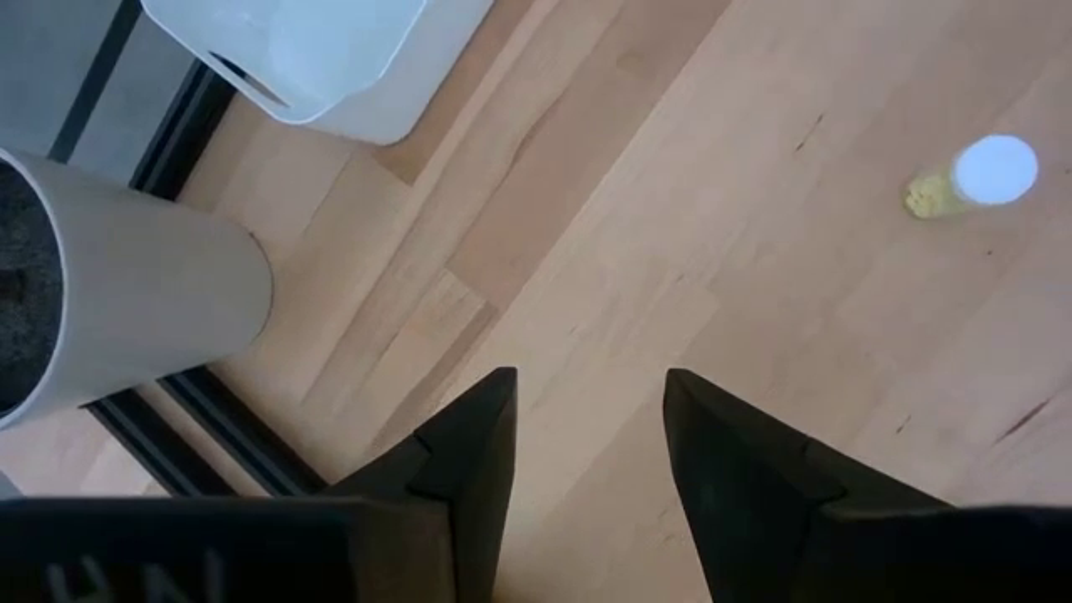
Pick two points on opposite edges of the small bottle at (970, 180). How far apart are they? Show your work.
Real span ≈ 2.4 cm
Opposite edges: (963, 149), (977, 207)
Span in the image = √((977 - 963)² + (207 - 149)²) = 60 px
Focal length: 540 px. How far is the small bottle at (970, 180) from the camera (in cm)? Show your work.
Depth = focal length × real span / span in the image = 540 × 2.4 / 60 = 21.6 cm
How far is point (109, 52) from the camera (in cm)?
38.8
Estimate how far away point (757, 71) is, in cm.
28.4
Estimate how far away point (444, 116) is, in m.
0.327
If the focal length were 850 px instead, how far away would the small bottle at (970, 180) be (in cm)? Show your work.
Depth = focal length × real span / span in the image = 850 × 2.4 / 60 = 34.0 cm
